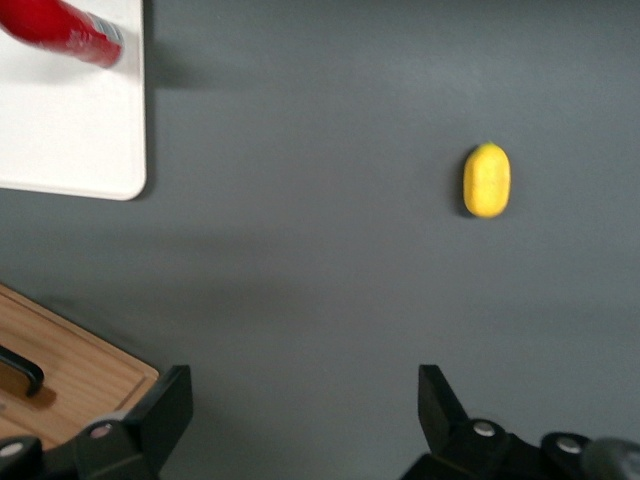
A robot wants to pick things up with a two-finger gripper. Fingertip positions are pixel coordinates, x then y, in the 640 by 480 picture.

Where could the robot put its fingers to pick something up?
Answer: [[446, 177], [517, 175]]

